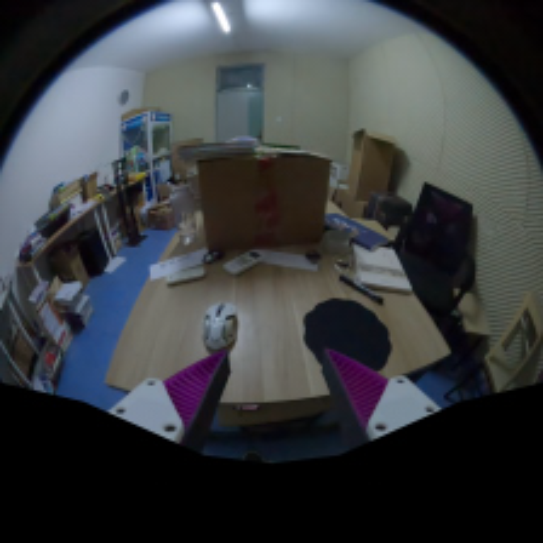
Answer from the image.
Euclidean the round light-wood table at x=292, y=328–the surface at x=238, y=367 = 0.14 m.
depth reading for the big brown cardboard box at x=263, y=199 = 0.63 m.
the round light-wood table at x=292, y=328 depth (from camera) = 0.45 m.
the black office chair at x=442, y=238 camera distance = 1.12 m.
farther target (the surface at x=207, y=318, the surface at x=362, y=410) = The surface at x=207, y=318.
proximity winner the surface at x=197, y=136 vs the surface at x=224, y=161 = The surface at x=224, y=161.
range to the surface at x=238, y=367 = 0.37 m.
the surface at x=132, y=229 z-depth = 2.25 m.
